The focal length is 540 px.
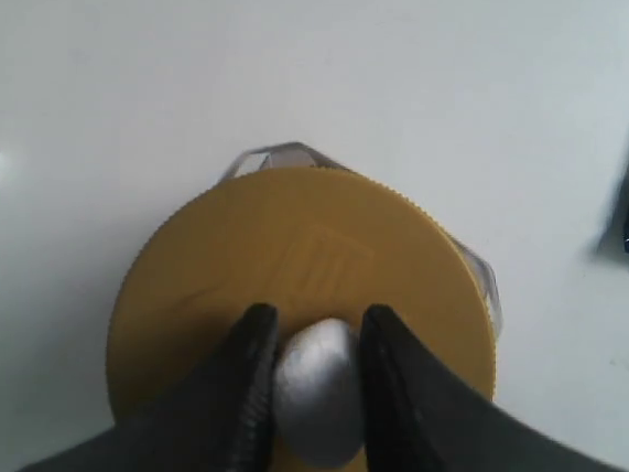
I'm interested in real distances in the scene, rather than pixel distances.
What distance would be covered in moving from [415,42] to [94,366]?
0.799ft

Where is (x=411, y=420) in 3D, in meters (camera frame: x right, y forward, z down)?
(0.013, 0.072, 0.024)

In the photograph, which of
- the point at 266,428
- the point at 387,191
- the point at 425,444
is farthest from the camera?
the point at 387,191

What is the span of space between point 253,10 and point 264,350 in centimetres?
24.1

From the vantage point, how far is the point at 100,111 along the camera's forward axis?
0.293 m

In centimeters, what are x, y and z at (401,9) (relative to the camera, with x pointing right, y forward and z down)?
(4.6, 28.6, -12.0)

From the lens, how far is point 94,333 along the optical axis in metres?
0.295

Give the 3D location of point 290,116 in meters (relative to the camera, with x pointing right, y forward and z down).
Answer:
(-0.013, 0.289, -0.064)

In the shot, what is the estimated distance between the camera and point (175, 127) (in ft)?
0.957

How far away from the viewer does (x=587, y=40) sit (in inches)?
11.11

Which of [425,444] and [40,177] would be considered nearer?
[425,444]

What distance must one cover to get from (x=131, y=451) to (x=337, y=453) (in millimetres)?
54

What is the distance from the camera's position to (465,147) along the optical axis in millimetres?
286

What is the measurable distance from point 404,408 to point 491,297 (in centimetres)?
22.5

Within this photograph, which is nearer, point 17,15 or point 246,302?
point 246,302

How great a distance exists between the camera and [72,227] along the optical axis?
0.295 m

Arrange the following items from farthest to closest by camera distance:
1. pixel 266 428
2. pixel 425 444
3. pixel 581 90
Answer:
pixel 581 90, pixel 266 428, pixel 425 444

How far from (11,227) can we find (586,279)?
30.6 centimetres

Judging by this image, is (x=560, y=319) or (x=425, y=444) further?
(x=560, y=319)

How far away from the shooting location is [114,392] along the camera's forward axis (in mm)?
135

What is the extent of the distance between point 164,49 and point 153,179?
2.77 inches

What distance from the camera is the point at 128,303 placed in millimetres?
133

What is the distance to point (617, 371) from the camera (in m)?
0.284
